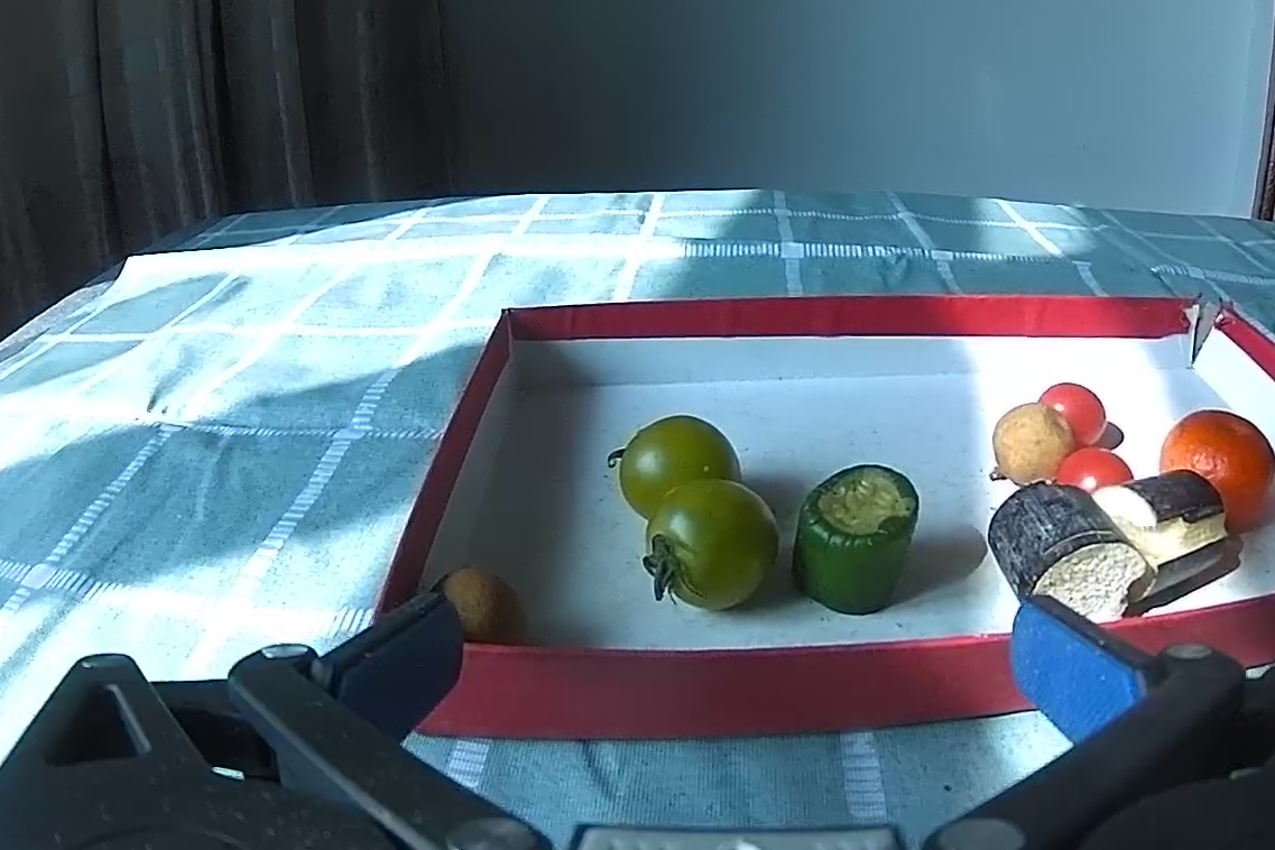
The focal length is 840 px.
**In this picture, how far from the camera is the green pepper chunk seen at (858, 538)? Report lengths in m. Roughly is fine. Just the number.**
0.21

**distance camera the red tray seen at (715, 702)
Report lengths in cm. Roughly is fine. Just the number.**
17

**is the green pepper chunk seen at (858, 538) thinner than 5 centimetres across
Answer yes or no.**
Yes

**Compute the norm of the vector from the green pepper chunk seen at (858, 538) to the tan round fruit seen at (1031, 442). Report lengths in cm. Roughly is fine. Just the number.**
9

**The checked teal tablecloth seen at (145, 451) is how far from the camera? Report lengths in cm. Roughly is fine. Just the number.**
28

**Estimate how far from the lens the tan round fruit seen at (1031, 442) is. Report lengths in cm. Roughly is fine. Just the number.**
27

